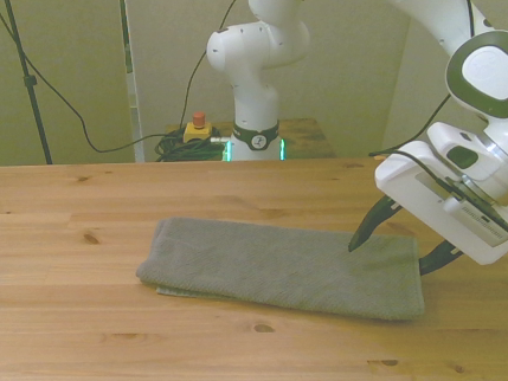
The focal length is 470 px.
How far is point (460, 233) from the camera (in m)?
0.599
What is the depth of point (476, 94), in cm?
53.9
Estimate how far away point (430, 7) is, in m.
0.669
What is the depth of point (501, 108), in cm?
52.4
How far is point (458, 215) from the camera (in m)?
0.588
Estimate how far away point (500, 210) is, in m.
0.573
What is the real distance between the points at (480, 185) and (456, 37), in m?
0.252
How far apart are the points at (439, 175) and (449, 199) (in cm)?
3.5
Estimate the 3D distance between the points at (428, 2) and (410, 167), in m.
0.269
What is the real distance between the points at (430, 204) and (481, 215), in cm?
6.4
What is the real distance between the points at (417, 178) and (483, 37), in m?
0.177
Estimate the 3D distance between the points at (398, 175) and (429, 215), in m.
0.072
